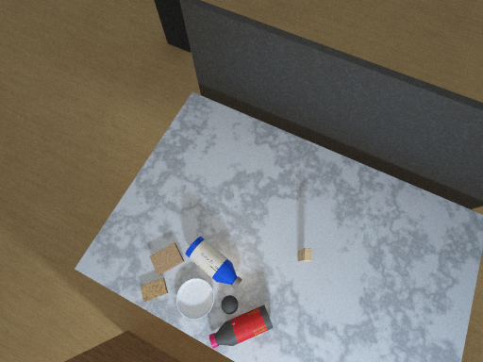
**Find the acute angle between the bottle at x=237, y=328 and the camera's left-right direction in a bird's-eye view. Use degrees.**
22

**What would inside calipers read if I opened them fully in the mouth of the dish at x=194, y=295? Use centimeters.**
9.2

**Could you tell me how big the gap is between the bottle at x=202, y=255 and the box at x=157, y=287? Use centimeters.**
8.2

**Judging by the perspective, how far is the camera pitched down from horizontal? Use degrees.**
71

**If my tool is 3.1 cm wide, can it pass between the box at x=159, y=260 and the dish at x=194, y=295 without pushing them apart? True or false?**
true

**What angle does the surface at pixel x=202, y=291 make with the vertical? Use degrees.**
90

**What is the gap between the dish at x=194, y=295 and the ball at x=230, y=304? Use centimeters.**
1.9

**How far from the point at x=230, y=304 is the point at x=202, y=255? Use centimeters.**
13.7

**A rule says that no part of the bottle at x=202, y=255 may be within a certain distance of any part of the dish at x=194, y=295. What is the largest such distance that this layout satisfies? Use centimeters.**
1.7

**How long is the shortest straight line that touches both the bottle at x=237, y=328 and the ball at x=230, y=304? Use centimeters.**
1.0

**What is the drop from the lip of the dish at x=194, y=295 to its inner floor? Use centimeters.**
1.6

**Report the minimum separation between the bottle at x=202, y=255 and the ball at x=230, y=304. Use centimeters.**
1.7

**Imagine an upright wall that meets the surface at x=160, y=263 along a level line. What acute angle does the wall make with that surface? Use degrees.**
90

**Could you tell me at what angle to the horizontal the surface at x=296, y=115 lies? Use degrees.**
90

